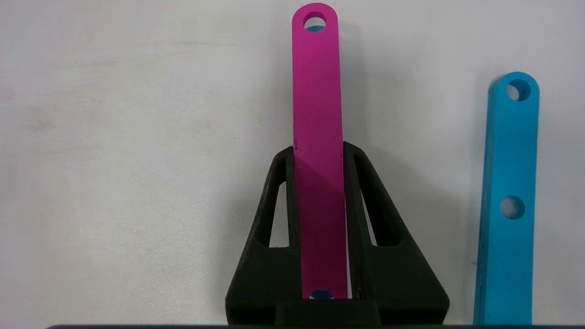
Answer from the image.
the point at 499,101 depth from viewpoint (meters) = 0.127
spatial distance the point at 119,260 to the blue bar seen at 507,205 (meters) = 0.170
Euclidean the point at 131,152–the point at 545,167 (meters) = 0.187
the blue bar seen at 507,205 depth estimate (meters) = 0.125
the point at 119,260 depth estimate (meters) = 0.130
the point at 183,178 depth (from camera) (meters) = 0.135
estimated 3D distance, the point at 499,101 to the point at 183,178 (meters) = 0.143
